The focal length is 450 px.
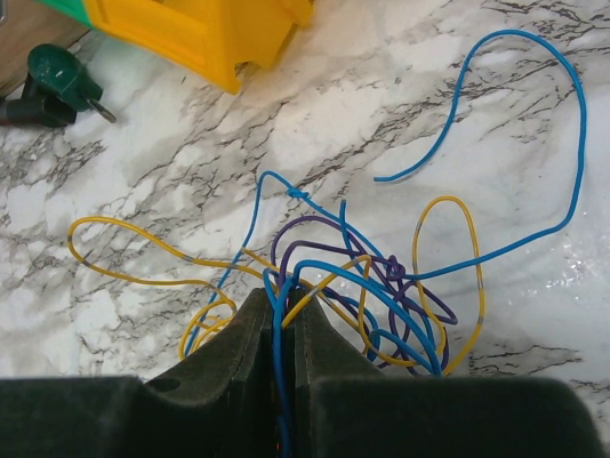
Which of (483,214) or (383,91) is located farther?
(383,91)

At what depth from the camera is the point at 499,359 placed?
17.5cm

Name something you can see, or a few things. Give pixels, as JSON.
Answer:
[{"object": "blue strand", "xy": [286, 446]}]

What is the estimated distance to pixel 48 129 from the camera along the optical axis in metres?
0.360

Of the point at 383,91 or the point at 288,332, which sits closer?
the point at 288,332

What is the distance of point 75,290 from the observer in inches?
12.21

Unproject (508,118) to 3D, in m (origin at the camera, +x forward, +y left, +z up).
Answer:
(0.189, -0.086, 0.047)

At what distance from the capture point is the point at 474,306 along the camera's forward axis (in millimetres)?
183

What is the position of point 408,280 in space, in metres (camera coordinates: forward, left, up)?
(0.192, -0.044, -0.022)

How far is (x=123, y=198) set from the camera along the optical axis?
11.84 inches

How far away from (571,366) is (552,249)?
4.4 centimetres

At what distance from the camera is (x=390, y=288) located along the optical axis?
18.4 centimetres

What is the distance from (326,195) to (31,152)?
280 mm

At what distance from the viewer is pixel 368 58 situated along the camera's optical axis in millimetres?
227

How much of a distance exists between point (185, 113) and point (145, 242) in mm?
86

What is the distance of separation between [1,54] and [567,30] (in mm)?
436

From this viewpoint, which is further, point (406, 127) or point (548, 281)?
point (406, 127)

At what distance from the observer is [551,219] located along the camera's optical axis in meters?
0.175
